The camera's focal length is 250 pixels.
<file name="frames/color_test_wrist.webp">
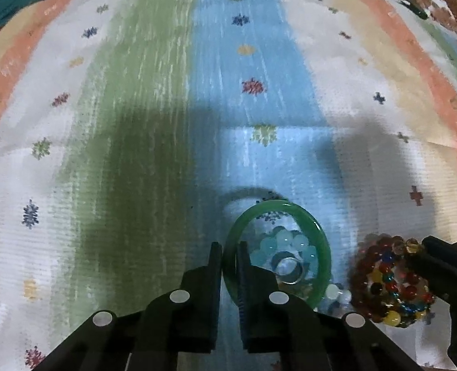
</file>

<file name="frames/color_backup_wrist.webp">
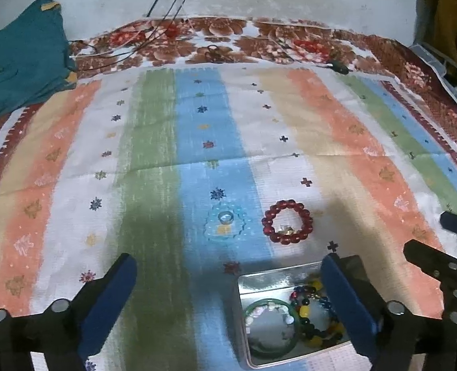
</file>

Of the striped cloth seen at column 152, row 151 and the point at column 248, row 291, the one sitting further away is the striped cloth seen at column 152, row 151.
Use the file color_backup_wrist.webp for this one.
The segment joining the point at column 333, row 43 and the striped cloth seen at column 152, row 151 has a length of 33.3 inches.
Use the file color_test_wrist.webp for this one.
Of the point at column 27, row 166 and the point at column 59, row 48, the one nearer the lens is the point at column 27, row 166.
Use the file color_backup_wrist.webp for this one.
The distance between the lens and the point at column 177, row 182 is 14.8 inches.
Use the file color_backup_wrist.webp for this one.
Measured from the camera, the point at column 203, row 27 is 31.1 inches away.
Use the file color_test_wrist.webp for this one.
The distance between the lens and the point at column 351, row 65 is 9.2 inches.
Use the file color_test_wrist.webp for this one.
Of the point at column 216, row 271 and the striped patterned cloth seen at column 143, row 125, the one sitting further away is the striped patterned cloth seen at column 143, row 125.
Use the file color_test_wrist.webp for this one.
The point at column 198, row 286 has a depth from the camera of 3.5 inches.
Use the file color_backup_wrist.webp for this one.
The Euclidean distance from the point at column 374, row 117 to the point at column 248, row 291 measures 21.9 inches.
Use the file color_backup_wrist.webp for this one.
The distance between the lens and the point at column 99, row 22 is 28.6 inches.
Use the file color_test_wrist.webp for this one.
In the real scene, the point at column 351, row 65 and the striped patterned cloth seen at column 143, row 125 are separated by 9.2 inches, point to point.
